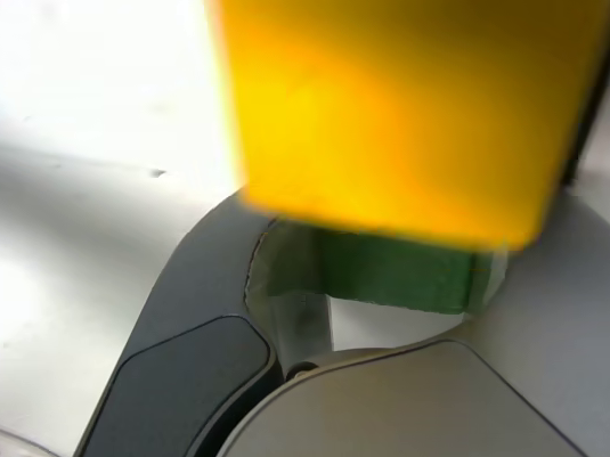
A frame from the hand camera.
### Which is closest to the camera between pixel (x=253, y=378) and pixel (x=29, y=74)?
Pixel (x=253, y=378).

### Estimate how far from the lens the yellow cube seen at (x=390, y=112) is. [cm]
Approximately 4.9 centimetres.

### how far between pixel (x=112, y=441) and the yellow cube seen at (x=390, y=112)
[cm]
Approximately 5.8 centimetres.

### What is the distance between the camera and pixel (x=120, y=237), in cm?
Approximately 22.1 centimetres.

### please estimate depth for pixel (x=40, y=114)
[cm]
Approximately 18.5 centimetres.

